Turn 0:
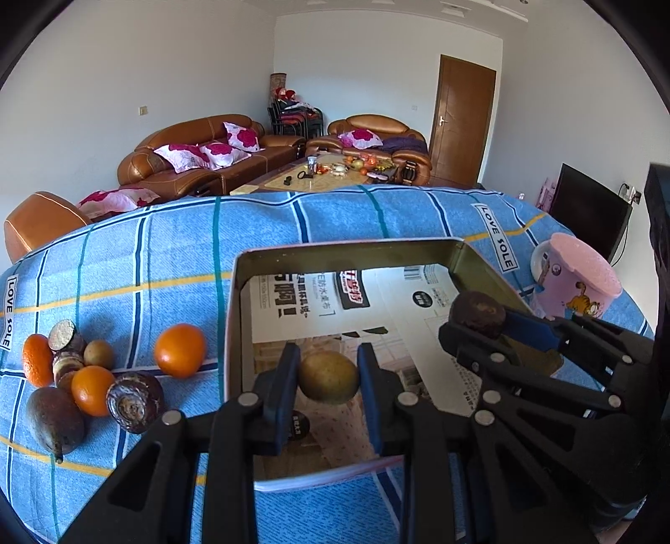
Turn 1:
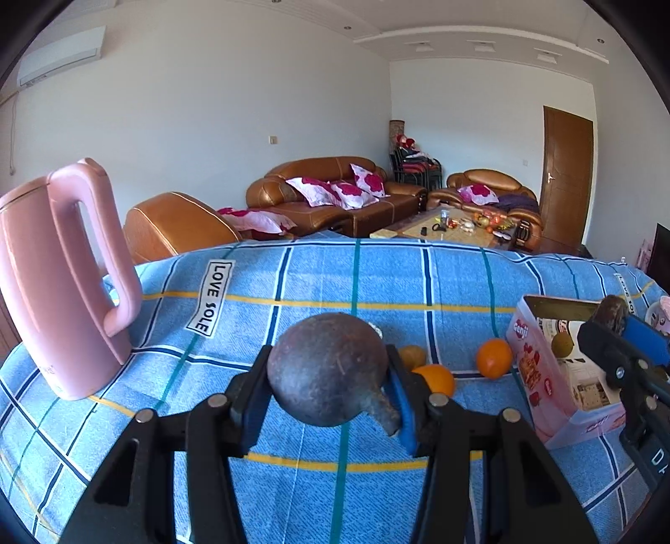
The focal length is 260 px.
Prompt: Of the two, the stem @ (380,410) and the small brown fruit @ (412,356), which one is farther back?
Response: the small brown fruit

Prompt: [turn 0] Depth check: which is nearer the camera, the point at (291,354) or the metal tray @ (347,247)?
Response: the point at (291,354)

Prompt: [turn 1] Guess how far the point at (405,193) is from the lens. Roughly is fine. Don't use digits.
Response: two hundred ninety-nine centimetres

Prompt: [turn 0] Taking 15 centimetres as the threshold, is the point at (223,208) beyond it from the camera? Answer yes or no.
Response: yes

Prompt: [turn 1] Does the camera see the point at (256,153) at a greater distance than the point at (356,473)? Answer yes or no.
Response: yes

